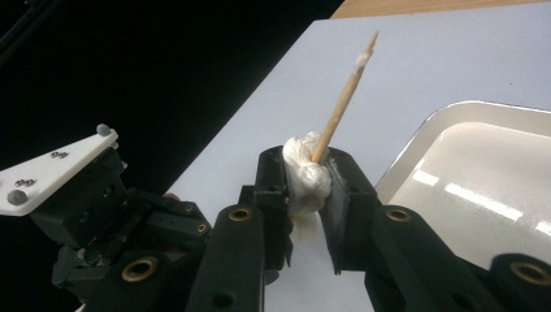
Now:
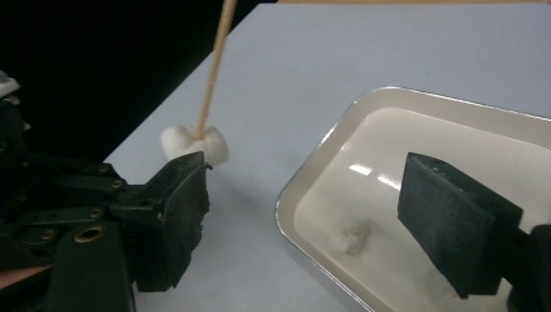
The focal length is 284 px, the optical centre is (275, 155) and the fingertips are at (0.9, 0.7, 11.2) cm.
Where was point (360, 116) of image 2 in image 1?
[436, 132]
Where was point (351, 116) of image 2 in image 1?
[426, 132]
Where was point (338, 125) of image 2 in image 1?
[412, 142]
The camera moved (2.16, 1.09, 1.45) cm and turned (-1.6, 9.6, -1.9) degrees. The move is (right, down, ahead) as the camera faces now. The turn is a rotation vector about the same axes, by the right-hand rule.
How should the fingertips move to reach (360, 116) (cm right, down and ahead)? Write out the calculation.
Same point in image 1: (436, 132)
Lens distortion: small
Without the rotation = (436, 132) rotated by (1.6, -9.6, 1.9) degrees = (379, 130)
Disparity in x = 379 - 360 = 19 px
Pixels from centre = 379 - 275 = 104 px
Depth = (focal length × move right - pixels from centre × move ahead) / disparity = (284 × 2.16 - 104 × 1.45) / 19 = (613.44 - 150.8) / 19 = 462.64 / 19 = 24.3 cm
Right of the camera = (x - centre x) × depth / focal length = (360 - 275) × 24.3 / 284 = 7.3 cm
Down from the camera = (y - centre y) × depth / focal length = (116 - 155) × 24.3 / 284 = -3.3 cm
Offset = (right, down, depth) - fingertips = (7.3, -3.3, 24.3) - (0.9, 0.7, 11.2) = (6.4, -4.0, 13.1) cm
Between the fingers? no
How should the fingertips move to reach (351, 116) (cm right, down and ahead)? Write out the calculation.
Same point in image 1: (426, 132)
Lens distortion: small
Without the rotation = (426, 132) rotated by (1.6, -9.6, 1.9) degrees = (370, 130)
Disparity in x = 370 - 351 = 19 px
Pixels from centre = 370 - 275 = 95 px
Depth = (focal length × move right - pixels from centre × move ahead) / disparity = (284 × 2.16 - 95 × 1.45) / 19 = (613.44 - 137.75) / 19 = 475.69 / 19 = 25.0 cm
Right of the camera = (x - centre x) × depth / focal length = (351 - 275) × 25.0 / 284 = 6.7 cm
Down from the camera = (y - centre y) × depth / focal length = (116 - 155) × 25.0 / 284 = -3.4 cm
Offset = (right, down, depth) - fingertips = (6.7, -3.4, 25.0) - (0.9, 0.7, 11.2) = (5.8, -4.1, 13.8) cm
Between the fingers? no
